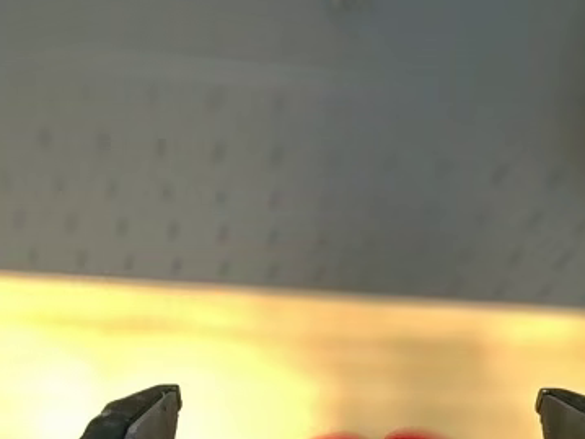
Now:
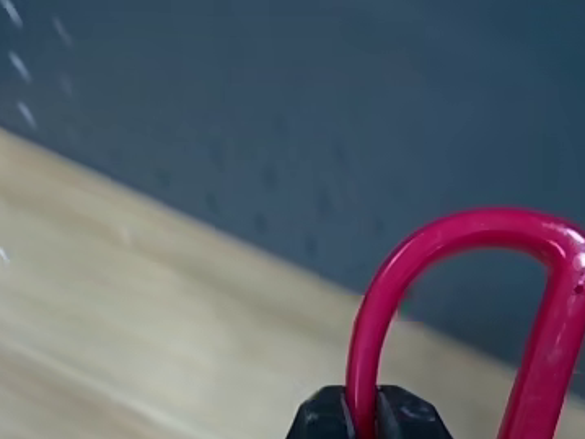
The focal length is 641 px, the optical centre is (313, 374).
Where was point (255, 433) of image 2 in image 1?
hidden
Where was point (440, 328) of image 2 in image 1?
[257, 281]
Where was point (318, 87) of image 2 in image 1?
[56, 135]
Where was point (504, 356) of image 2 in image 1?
[317, 282]
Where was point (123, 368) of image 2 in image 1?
[6, 421]
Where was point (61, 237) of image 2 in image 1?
out of view
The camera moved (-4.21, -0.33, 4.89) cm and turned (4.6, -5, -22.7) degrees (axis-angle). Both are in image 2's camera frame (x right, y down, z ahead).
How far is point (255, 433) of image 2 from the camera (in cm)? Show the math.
Match in image 1: hidden, so can't triangulate
Estimated depth ≈ 25.2 cm
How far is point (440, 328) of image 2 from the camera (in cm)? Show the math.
Match in image 1: (257, 281)
Lens distortion: small
Corrected for the turn = (257, 281) rotated by (-4.6, 5, 22.7) degrees = (342, 329)
Shift in x = 342 − 440 = -98 px
Pixels from centre = 342 − 313 = 29 px
Depth = (focal length × move right − pixels from centre × move ahead) ÷ shift = (641 × (-4.21) − 29 × 4.89) ÷ (-98) = (-2698.61 − 141.81) ÷ (-98) = -2840.42 ÷ (-98) = 29.0 cm
